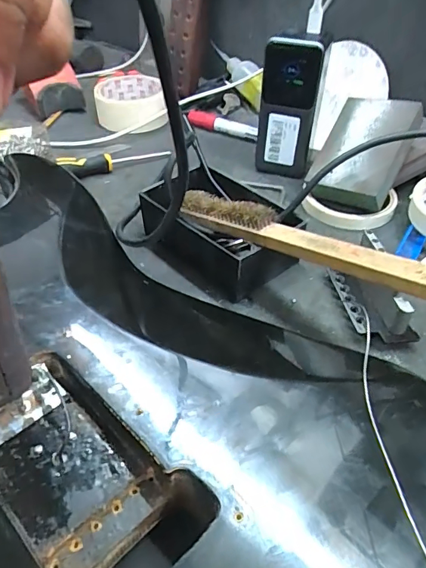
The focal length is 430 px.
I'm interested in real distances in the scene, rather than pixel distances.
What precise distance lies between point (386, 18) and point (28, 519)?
1.738 feet

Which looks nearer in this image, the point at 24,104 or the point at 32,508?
the point at 32,508

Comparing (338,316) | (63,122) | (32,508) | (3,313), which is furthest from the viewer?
(63,122)

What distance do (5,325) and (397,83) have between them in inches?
18.33

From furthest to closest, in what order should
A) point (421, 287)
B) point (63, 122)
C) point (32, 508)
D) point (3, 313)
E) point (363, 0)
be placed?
point (63, 122)
point (363, 0)
point (421, 287)
point (32, 508)
point (3, 313)

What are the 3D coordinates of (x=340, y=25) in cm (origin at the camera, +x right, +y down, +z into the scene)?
(14.3, -28.9, 48.7)

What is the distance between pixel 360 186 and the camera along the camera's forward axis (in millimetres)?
381

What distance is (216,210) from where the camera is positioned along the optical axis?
344 mm

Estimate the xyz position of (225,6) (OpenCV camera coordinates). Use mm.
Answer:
(16, -358, 562)

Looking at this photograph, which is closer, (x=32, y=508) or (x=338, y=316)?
(x=32, y=508)

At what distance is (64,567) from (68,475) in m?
0.036

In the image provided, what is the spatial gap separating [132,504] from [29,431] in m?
0.064

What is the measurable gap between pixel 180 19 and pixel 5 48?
1.794 feet

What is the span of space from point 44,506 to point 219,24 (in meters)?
0.594

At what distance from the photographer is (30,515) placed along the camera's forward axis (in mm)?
188

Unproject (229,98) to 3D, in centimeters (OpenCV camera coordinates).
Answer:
(2.2, -25.1, 58.9)

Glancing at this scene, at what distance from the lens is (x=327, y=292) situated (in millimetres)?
341

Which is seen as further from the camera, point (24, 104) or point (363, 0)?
point (24, 104)

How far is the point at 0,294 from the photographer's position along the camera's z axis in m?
0.162

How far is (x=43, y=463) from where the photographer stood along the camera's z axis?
0.672 ft

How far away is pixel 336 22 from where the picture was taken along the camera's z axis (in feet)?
1.606

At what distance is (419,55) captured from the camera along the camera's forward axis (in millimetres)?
443

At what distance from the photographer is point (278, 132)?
43.5cm
